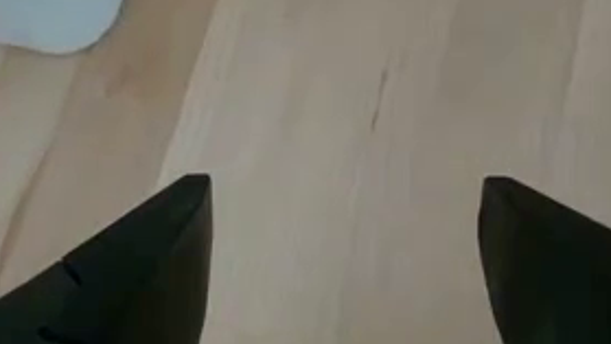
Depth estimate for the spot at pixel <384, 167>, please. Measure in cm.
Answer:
26.8 centimeters
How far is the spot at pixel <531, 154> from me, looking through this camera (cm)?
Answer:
26.3 centimeters
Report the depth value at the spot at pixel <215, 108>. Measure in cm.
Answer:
27.8 centimeters
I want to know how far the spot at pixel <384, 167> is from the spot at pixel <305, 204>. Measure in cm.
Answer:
3.2 centimeters
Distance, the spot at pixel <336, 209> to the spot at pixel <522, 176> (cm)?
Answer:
6.9 centimeters
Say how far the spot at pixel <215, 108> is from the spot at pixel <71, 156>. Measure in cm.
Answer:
6.1 centimeters
